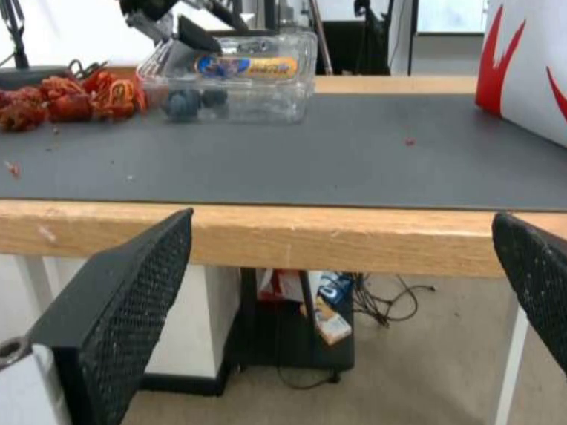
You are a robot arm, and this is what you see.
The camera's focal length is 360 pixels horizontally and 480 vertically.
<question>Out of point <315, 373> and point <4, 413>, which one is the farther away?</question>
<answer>Point <315, 373>.</answer>
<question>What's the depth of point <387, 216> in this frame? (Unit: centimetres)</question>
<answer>21.5 centimeters.</answer>
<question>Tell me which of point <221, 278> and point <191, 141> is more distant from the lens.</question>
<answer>Point <221, 278>.</answer>
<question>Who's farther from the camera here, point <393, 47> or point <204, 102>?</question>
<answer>Point <393, 47>.</answer>
